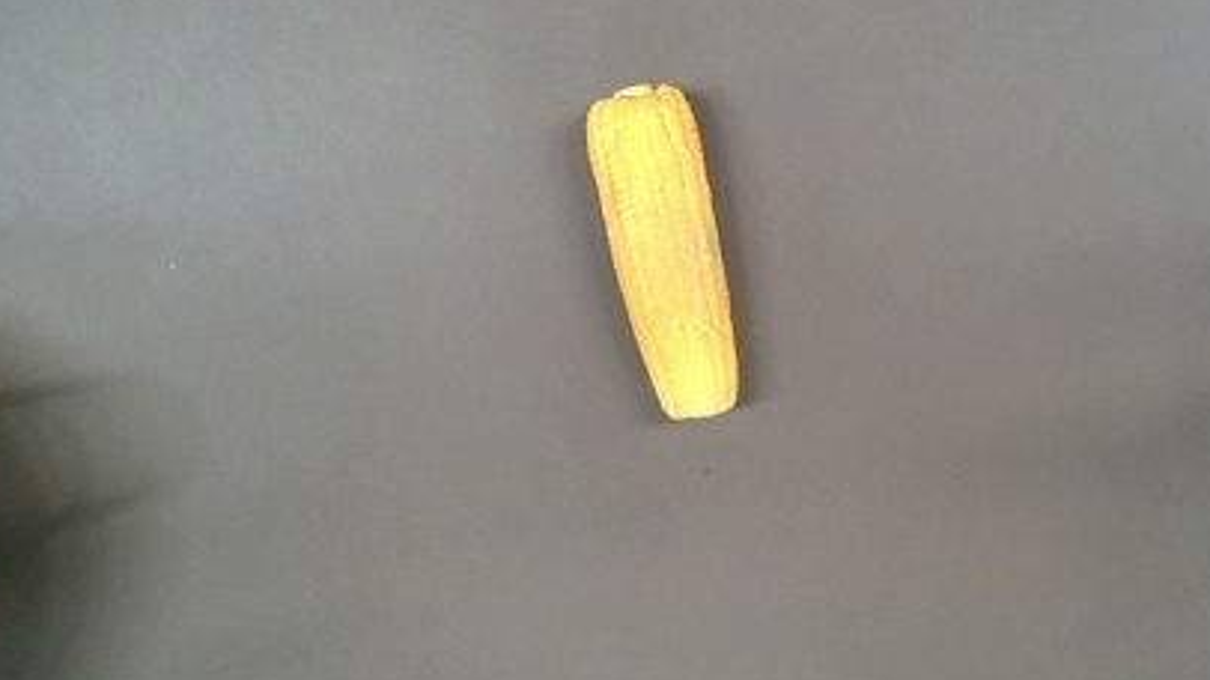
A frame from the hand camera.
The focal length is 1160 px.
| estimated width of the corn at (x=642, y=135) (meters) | 0.046 |
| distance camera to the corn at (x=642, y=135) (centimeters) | 51.3 |
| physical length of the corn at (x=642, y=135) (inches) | 6.1 |
